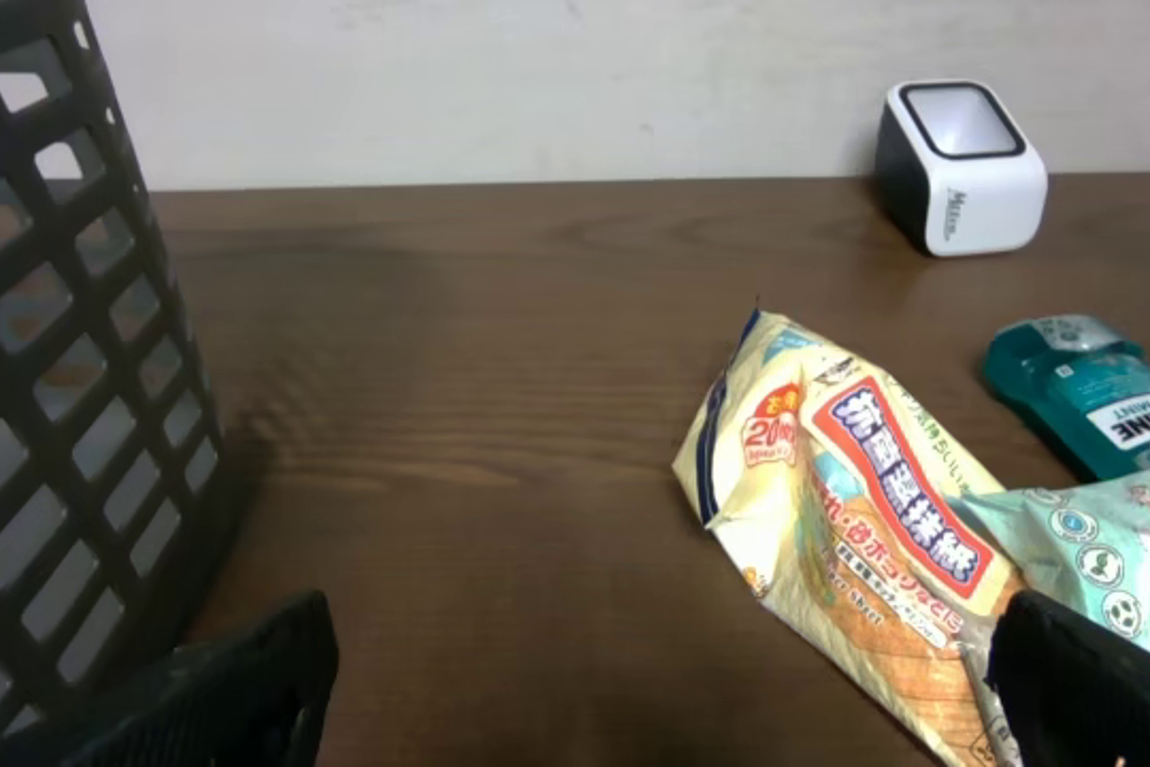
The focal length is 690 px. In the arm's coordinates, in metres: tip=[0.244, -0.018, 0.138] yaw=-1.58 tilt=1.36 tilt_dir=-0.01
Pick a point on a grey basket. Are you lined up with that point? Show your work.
Grey basket: pixel (130, 401)
Going straight down, the gripper lands: below the picture
Error right in the picture ≈ -0.152 m
Error up in the picture ≈ 0.098 m
Picture right, in the arm's axes = (cos(yaw), sin(yaw)) = (cos(-1.58), sin(-1.58)) = (-0.009, -1.000)
Picture up, in the arm's axes = (-sin(yaw), cos(yaw)) = (1.000, -0.009)
Move = error right × picture right + error up × picture up = -0.152 × (-0.009, -1.000) + 0.098 × (1.000, -0.009) = (0.099, 0.151) m
New position = tip + move = (0.244, -0.018) + (0.099, 0.151) = (0.343, 0.133) m
Length of the move = √(0.099² + 0.151²) = 0.181 m
Lined up (within 0.02 m)? 0.181 ≥ 0.02, so no
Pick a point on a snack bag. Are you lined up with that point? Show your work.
Snack bag: pixel (816, 467)
Going straight down, the gripper lands: below the picture
Error right in the picture ≈ 0.057 m
Error up in the picture ≈ 0.119 m
Picture right, in the arm's axes = (cos(yaw), sin(yaw)) = (cos(-1.58), sin(-1.58)) = (-0.009, -1.000)
Picture up, in the arm's axes = (-sin(yaw), cos(yaw)) = (1.000, -0.009)
Move = error right × picture right + error up × picture up = 0.057 × (-0.009, -1.000) + 0.119 × (1.000, -0.009) = (0.118, -0.058) m
New position = tip + move = (0.244, -0.018) + (0.118, -0.058) = (0.362, -0.076) m
Length of the move = √(0.118² + (-0.058)²) = 0.131 m
Lined up (within 0.02 m)? 0.131 ≥ 0.02, so no
